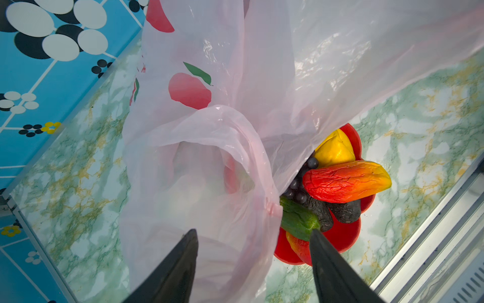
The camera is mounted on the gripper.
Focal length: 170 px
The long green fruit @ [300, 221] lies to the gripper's right.
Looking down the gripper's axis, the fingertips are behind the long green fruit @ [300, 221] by 9.7 centimetres.
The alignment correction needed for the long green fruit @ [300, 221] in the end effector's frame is 6.8 centimetres to the right and 10.5 centimetres down.
